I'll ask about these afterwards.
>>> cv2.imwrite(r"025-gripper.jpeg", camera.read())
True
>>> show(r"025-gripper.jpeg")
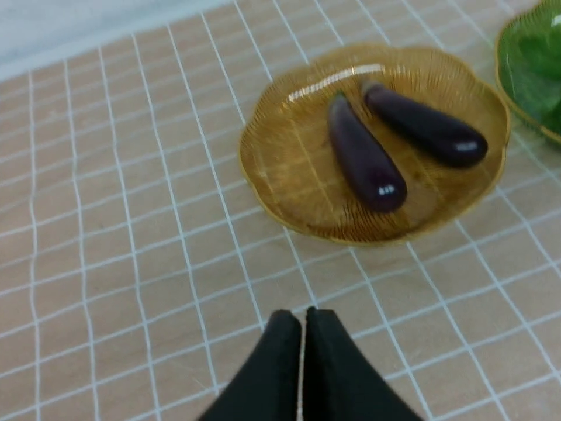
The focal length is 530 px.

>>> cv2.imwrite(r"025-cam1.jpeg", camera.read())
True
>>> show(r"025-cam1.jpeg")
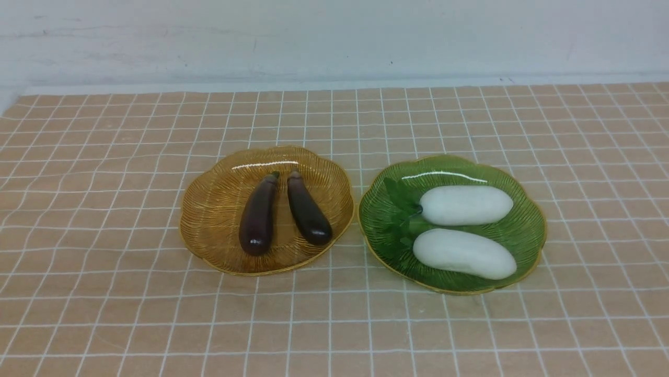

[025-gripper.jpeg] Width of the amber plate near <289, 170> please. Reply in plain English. roughly 243 mm
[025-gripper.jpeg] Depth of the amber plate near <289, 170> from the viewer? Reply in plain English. I'd say 526 mm.
